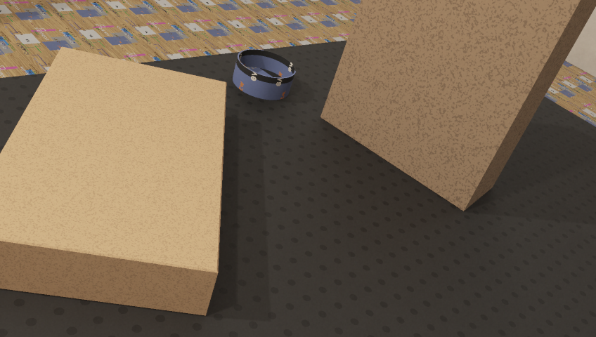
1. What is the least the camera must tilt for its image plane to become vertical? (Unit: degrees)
approx. 33 deg
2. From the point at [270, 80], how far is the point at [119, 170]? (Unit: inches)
approx. 7.9 inches
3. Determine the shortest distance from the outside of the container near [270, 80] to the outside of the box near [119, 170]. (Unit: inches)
approx. 2.1 inches
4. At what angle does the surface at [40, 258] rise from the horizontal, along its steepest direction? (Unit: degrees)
approx. 90 deg
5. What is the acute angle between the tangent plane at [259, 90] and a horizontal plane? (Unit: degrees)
approx. 89 deg
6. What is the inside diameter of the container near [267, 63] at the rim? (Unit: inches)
approx. 1.9 inches
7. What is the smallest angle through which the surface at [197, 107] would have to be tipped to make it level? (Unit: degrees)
approx. 0 deg
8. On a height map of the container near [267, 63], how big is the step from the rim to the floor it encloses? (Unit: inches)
approx. 0.7 inches
